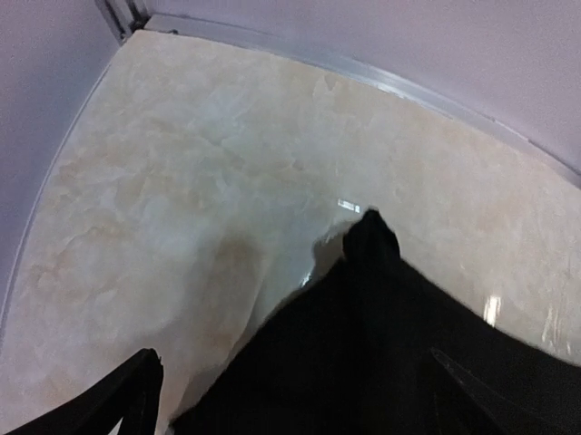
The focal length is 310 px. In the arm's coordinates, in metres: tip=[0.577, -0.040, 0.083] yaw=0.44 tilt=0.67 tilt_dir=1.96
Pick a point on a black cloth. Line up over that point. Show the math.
Black cloth: at (372, 352)
Where the gripper would land: (283, 335)
Offset right in the picture ≈ 0.054 m
Offset up in the picture ≈ -0.013 m
Picture right, in the arm's axes = (cos(yaw), sin(yaw)) = (cos(0.44), sin(0.44)) = (0.905, 0.426)
Picture up, in the arm's axes = (-sin(yaw), cos(yaw)) = (-0.426, 0.905)
Move = offset right · picture right + offset up · picture up = 0.054 · (0.905, 0.426) + (-0.013) · (-0.426, 0.905) = (0.054, 0.011) m
New position = tip + move = (0.577, -0.040) + (0.054, 0.011) = (0.631, -0.029) m
Length of the move = √(0.054² + 0.011²) = 0.055 m
Already lined up (within 0.02 m)? 0.055 ≥ 0.02, so no
